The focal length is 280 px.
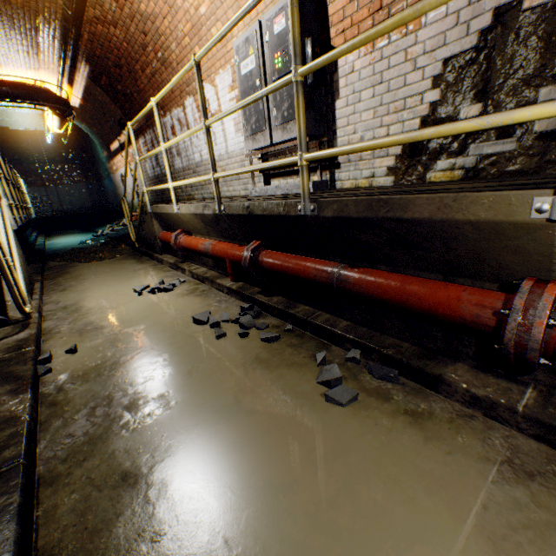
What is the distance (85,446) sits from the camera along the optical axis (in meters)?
1.34

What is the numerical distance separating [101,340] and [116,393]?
0.88 meters

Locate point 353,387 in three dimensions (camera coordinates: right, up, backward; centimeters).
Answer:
(42, -61, -154)

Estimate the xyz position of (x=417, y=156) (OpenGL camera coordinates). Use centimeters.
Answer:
(128, 111, -256)

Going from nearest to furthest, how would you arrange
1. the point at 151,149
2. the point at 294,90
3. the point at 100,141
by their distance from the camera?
the point at 294,90 < the point at 151,149 < the point at 100,141

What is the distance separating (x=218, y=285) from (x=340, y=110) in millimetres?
2360

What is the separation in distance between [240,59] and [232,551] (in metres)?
4.58

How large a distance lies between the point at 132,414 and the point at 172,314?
1.31 m

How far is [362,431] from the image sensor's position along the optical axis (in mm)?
1271

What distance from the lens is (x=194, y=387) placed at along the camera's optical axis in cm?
167

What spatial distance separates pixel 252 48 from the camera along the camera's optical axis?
132 inches

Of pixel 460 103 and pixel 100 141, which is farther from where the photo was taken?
pixel 100 141

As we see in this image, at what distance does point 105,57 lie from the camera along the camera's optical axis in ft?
21.1

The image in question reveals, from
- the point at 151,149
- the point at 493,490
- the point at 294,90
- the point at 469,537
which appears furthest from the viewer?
the point at 151,149

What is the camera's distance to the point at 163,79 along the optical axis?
18.8 feet

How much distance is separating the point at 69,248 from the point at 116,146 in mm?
4774

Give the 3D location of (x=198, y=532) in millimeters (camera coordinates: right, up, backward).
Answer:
(-272, -874, -953)

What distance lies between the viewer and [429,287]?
144 cm

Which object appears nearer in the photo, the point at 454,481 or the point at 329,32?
the point at 454,481

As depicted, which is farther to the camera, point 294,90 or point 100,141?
point 100,141

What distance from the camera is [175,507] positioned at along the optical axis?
104 centimetres

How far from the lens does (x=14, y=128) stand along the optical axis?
2402 cm

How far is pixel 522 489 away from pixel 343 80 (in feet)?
11.2
